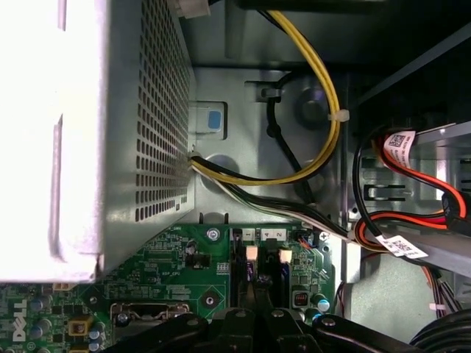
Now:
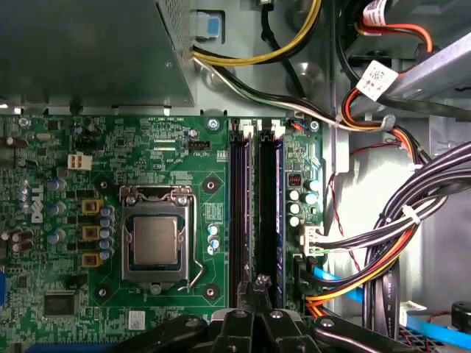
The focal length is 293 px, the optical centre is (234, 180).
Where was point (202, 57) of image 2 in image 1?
[203, 169]
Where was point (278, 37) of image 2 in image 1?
[285, 133]
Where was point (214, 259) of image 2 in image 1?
out of view
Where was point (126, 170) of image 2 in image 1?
[118, 284]
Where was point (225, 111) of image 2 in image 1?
[226, 215]
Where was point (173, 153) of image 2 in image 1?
[169, 265]
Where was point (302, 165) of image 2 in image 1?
[309, 278]
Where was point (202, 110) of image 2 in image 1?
[201, 214]
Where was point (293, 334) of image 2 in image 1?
on the gripper
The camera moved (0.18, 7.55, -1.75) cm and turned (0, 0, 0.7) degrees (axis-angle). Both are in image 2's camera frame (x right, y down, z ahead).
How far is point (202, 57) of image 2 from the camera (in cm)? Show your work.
Same point in image 1: (203, 169)
Lens distortion: small
With the camera's turn undone = (203, 169) rotated by (0, 0, -0.7) degrees = (203, 169)
Shift in y = 169 - 57 = 112 px
Pixels from centre = 169 - 180 = -11 px
Depth = (focal length · move down - pixels from centre · move ahead) / shift = (293 · 7.55 - (-11) · (-1.75)) / 112 = (2212.15 - 19.25) / 112 = 2192.9 / 112 = 19.6 cm
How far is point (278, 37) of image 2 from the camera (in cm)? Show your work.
Same point in image 1: (285, 133)
Lens distortion: small
With the camera's turn undone = (285, 133) rotated by (0, 0, -0.7) degrees = (284, 132)
Shift in y = 132 - 37 = 95 px
Pixels from centre = 132 - 180 = -48 px
Depth = (focal length · move down - pixels from centre · move ahead) / shift = (293 · 7.55 - (-48) · (-1.75)) / 95 = (2212.15 - 84) / 95 = 2128.15 / 95 = 22.4 cm
